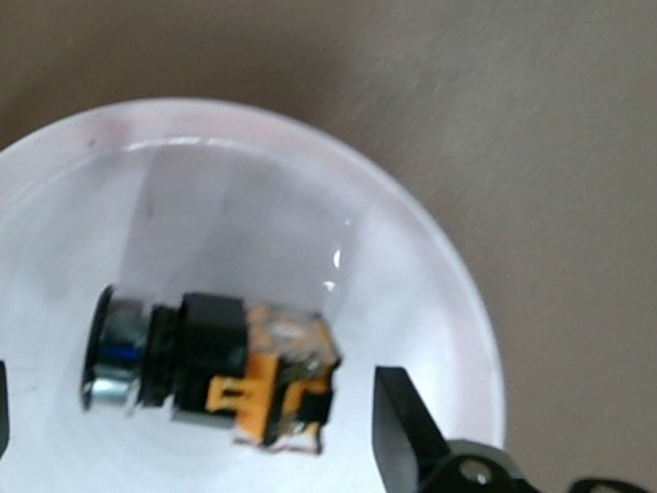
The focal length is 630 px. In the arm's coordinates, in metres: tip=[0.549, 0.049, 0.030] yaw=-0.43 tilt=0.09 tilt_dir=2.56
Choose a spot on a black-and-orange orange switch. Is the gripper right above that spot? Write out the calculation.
Black-and-orange orange switch: pixel (216, 368)
Going straight down, the gripper lands at: (196, 380)
Gap right in the image ≈ 0.005 m
Gap up in the image ≈ 0.003 m
Image right, in the arm's axes = (cos(yaw), sin(yaw)) = (cos(-0.43), sin(-0.43)) = (0.909, -0.417)
Image up, in the arm's axes = (-sin(yaw), cos(yaw)) = (0.417, 0.909)
Move = gap right × image right + gap up × image up = 0.005 × (0.909, -0.417) + 0.003 × (0.417, 0.909) = (0.006, 0.001) m
Goal = tip + move = (0.549, 0.049) + (0.006, 0.001) = (0.555, 0.050) m
Length of the move = √(0.006² + 0.001²) = 0.006 m
Lined up (within 0.02 m)? 0.006 < 0.02, so yes
